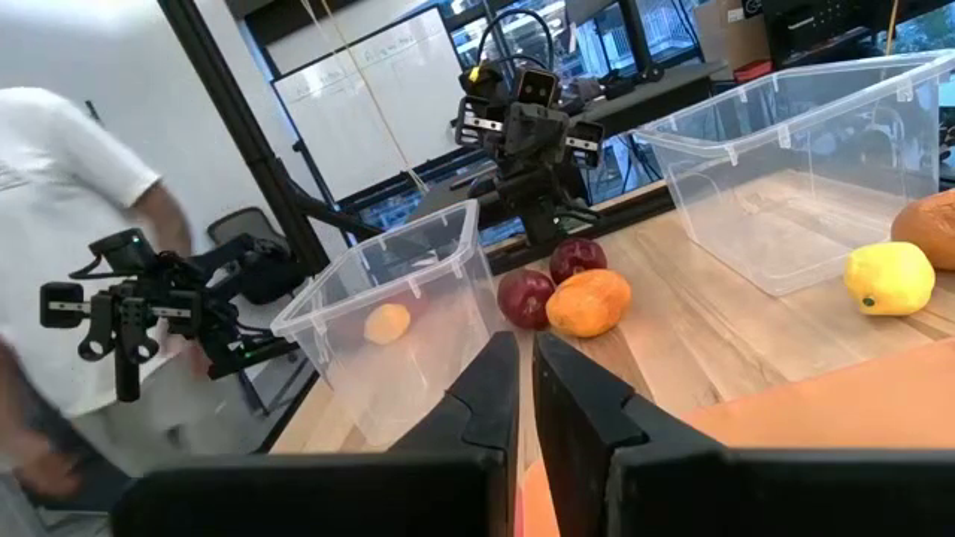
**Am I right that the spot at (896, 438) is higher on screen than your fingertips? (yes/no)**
No

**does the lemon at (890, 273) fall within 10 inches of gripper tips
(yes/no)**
No

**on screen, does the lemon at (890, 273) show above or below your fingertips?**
Above

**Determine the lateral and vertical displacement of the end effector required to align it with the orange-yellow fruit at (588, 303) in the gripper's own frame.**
8.6 centimeters to the right and 13.9 centimeters down

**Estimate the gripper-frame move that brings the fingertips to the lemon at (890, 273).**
26.8 centimeters to the right, 6.4 centimeters down and 21.6 centimeters forward

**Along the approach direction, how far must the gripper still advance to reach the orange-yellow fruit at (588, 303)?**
About 32.9 centimeters

